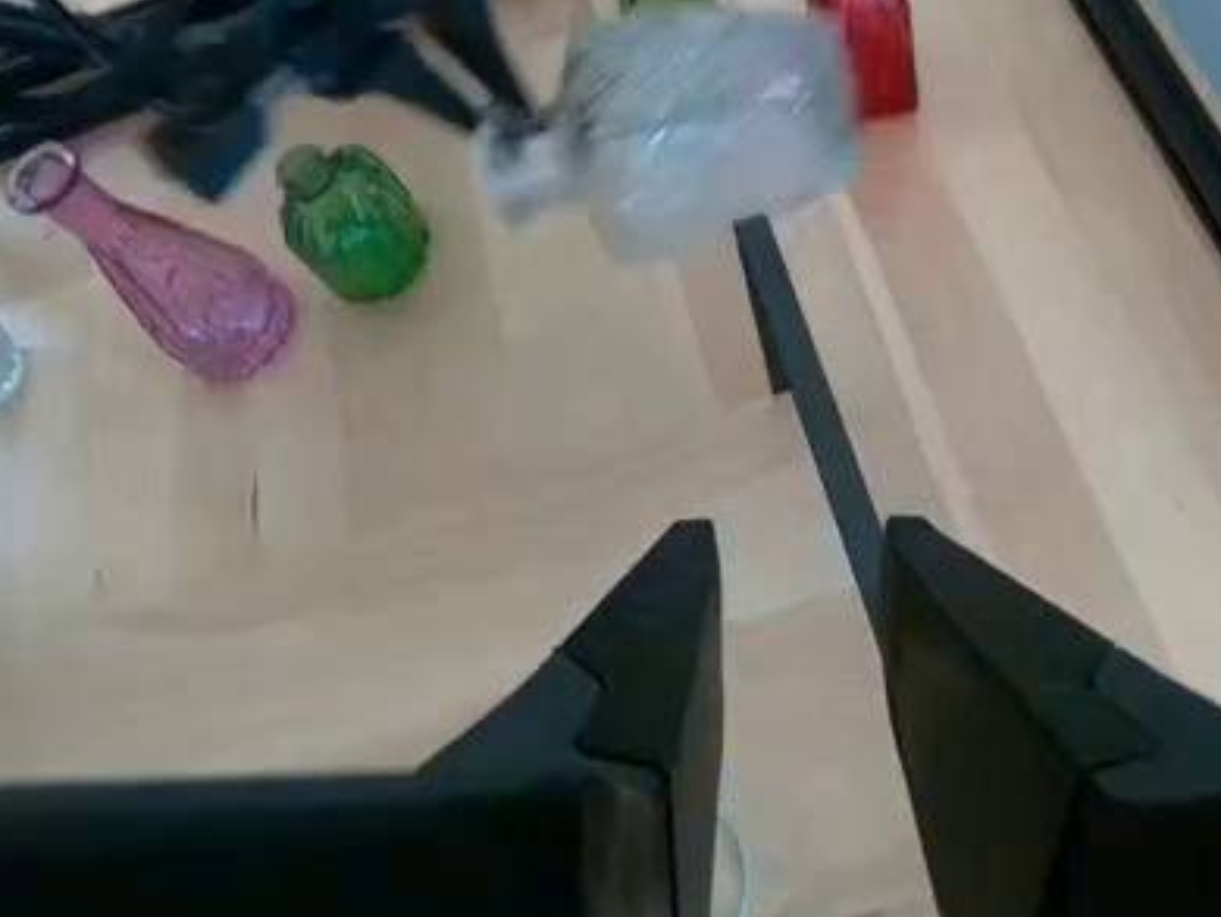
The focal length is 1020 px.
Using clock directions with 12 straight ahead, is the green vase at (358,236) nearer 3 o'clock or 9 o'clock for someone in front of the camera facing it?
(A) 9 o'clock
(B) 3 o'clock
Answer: B
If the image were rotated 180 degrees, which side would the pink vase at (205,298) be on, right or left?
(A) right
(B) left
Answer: A
